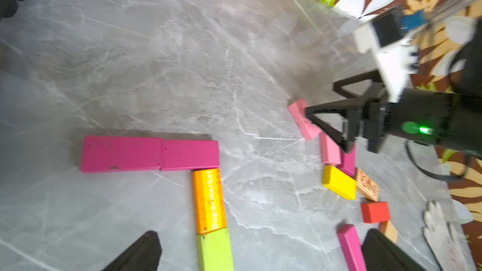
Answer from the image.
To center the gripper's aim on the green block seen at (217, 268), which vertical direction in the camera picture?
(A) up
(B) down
(B) down

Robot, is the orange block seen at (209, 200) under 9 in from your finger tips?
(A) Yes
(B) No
(A) Yes

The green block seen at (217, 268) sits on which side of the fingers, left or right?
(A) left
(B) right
(A) left

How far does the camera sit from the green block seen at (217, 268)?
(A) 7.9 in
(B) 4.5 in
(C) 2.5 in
(A) 7.9 in

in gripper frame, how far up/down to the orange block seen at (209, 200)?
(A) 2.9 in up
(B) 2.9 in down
(B) 2.9 in down

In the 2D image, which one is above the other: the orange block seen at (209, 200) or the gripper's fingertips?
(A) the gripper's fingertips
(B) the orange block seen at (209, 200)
(B) the orange block seen at (209, 200)

